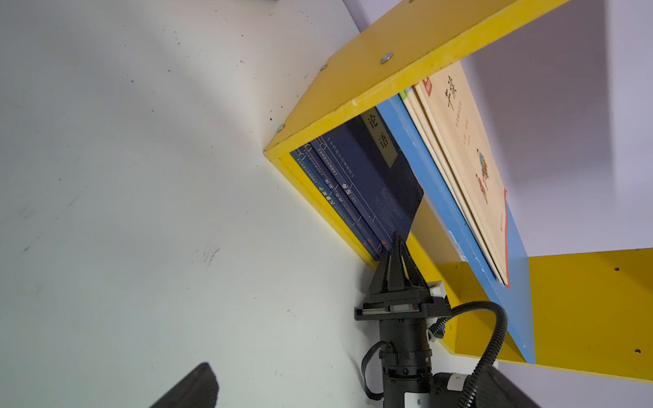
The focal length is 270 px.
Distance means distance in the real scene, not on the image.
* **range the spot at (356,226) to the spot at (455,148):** 141 mm
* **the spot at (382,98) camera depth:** 192 mm
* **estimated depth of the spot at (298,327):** 272 mm
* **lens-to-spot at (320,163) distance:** 295 mm
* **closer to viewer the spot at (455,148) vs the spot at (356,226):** the spot at (455,148)
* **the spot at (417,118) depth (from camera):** 203 mm
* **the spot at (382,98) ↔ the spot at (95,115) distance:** 193 mm
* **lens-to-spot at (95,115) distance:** 195 mm
